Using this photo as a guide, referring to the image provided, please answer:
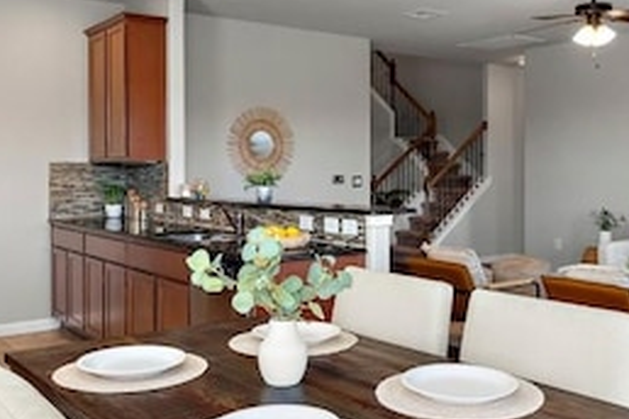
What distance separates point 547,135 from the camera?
320 inches

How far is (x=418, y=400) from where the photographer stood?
1714 mm

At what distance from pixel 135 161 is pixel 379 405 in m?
4.37

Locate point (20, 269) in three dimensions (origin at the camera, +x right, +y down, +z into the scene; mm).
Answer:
(-2253, 450, 5952)

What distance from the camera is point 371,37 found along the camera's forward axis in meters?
7.67

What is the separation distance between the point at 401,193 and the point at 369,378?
770cm

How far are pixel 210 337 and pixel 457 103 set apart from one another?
8963 mm

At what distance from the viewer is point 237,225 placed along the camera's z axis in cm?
478

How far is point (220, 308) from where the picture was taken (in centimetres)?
396

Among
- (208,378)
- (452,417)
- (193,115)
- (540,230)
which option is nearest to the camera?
(452,417)

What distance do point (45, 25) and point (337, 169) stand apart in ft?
10.2

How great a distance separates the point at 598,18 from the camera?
507 cm

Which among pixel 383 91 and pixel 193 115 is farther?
pixel 383 91

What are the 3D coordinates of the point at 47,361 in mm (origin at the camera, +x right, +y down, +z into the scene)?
(-735, 419, 2147)

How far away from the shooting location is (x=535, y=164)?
8.30 metres

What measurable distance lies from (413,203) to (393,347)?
7.06 m

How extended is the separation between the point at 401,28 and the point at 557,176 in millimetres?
2480

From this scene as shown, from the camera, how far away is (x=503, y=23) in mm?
6818

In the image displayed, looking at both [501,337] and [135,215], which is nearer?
[501,337]

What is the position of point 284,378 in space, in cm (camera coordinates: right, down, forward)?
(-7, 41, 184)

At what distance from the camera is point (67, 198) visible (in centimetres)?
615

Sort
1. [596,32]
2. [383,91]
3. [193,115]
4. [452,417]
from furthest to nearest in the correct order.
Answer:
[383,91]
[193,115]
[596,32]
[452,417]

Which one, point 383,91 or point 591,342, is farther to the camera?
point 383,91
